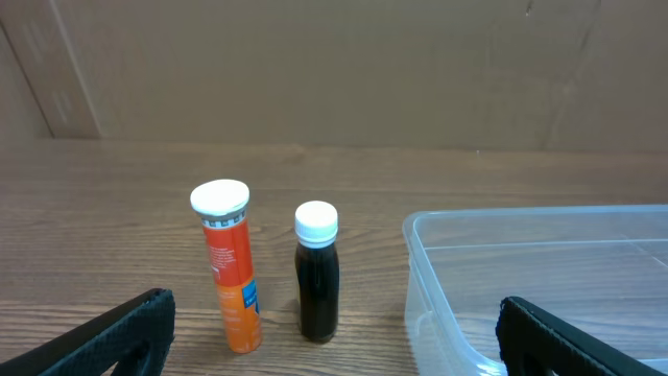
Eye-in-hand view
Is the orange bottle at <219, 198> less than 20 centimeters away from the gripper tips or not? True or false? true
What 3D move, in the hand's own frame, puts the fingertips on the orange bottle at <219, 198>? left 6.8 centimeters / down 2.1 centimeters / forward 10.5 centimeters
